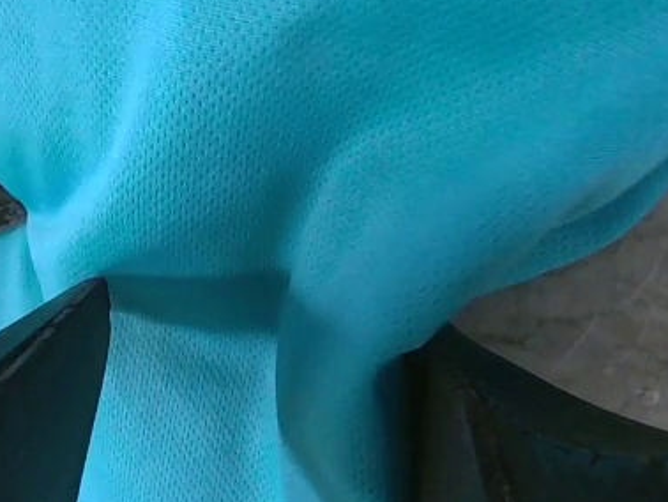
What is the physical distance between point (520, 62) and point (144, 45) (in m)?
0.06

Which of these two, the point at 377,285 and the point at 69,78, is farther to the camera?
the point at 69,78

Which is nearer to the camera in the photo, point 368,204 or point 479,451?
point 479,451

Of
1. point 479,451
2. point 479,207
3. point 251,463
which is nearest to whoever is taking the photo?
point 479,451

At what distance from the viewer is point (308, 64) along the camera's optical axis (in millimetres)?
105

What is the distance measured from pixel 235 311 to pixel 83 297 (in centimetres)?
2.9

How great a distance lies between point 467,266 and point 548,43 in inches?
1.31

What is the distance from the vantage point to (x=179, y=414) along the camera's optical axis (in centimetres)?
14.6

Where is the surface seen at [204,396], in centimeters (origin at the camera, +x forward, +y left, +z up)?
(14.4, 2.7, -3.0)

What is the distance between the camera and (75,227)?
139 millimetres

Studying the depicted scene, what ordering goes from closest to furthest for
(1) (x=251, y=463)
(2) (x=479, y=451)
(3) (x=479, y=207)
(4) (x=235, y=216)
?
(2) (x=479, y=451) < (3) (x=479, y=207) < (4) (x=235, y=216) < (1) (x=251, y=463)

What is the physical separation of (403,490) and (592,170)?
0.06 metres

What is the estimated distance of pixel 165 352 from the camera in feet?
0.48

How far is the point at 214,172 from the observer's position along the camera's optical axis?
0.384 feet

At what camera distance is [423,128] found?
0.10 metres

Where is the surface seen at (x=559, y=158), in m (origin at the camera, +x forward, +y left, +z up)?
(0.098, -0.030, 0.013)

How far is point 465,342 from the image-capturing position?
10.9 cm

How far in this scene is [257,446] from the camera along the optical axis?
0.14 metres

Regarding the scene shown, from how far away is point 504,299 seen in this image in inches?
5.49

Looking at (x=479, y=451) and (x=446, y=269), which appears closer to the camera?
(x=479, y=451)

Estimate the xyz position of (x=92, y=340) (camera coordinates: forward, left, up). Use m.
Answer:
(0.131, 0.047, -0.017)

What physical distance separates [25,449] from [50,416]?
1.2cm
